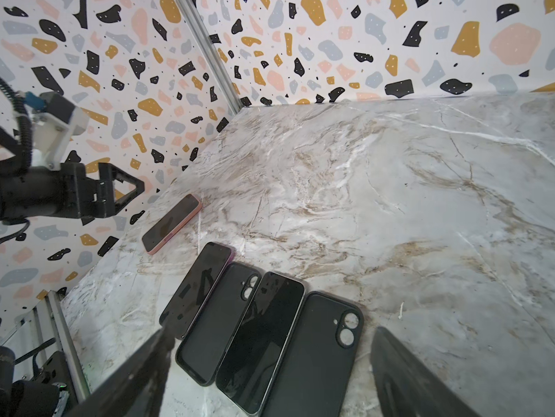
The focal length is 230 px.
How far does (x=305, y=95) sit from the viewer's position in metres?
0.66

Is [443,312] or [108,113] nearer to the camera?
[443,312]

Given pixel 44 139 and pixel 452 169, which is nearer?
pixel 44 139

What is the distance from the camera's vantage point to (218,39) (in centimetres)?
68.7

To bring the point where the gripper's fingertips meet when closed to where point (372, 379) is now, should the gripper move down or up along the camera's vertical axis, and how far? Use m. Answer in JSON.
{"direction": "down", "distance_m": 0.110}

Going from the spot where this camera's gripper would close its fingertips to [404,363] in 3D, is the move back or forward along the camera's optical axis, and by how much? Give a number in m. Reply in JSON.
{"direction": "back", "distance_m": 0.021}

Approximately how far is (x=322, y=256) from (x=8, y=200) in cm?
37.0

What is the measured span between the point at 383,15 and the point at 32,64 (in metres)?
0.71

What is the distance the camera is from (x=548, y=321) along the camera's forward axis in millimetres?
219

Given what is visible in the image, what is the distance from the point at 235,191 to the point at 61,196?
293mm

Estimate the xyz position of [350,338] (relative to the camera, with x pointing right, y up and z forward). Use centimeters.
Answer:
(8.2, -13.6, 26.7)

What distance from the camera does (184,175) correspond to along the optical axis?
2.164 feet

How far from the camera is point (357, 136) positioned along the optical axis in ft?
1.57

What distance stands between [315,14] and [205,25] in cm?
35.7

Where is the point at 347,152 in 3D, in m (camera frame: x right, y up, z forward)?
(0.135, 0.102, 0.458)

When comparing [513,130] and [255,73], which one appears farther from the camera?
[255,73]

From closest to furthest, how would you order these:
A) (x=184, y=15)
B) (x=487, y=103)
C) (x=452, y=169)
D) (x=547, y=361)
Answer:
1. (x=547, y=361)
2. (x=452, y=169)
3. (x=487, y=103)
4. (x=184, y=15)

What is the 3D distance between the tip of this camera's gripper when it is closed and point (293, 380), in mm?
212

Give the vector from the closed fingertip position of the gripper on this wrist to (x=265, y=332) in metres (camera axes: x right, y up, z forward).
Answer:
(-0.012, -0.098, 0.203)

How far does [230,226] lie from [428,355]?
34.2 centimetres

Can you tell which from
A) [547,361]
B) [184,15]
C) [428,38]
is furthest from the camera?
[184,15]

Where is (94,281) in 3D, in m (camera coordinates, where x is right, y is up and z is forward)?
(-0.409, -0.153, 0.513)

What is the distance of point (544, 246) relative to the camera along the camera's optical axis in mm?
253

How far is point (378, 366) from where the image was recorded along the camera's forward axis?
0.09 m

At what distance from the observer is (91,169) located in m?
0.57

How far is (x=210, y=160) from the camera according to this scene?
653mm

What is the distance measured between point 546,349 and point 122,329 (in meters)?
0.54
